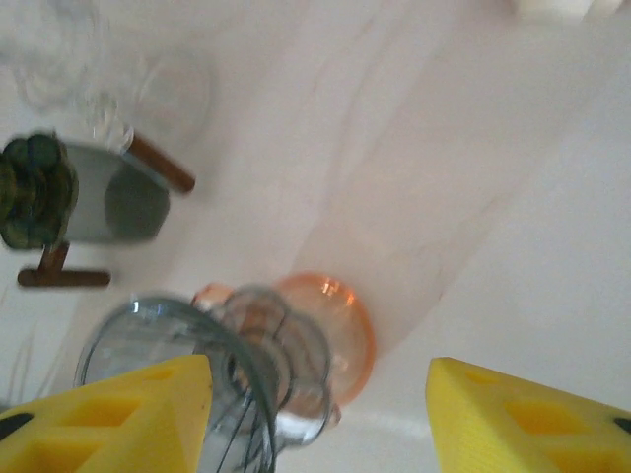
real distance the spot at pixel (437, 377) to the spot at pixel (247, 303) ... 15 centimeters.
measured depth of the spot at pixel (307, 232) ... 31 centimeters.
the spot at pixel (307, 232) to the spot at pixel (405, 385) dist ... 14 centimeters.
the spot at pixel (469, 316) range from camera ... 26 centimeters.
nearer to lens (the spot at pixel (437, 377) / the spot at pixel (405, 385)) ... The spot at pixel (437, 377).
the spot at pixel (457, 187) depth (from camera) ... 27 centimeters.
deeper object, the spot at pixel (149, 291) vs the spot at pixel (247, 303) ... The spot at pixel (149, 291).
